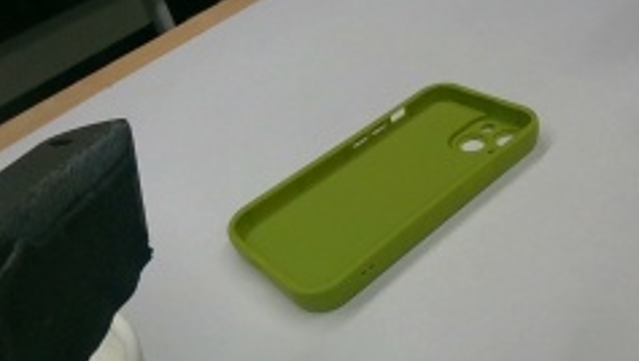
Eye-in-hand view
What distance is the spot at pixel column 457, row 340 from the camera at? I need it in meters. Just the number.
0.213
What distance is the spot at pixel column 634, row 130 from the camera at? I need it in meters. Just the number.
0.278
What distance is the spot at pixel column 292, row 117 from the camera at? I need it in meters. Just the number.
0.370
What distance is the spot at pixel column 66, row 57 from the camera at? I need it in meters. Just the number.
1.818
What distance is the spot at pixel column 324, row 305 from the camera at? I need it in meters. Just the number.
0.238
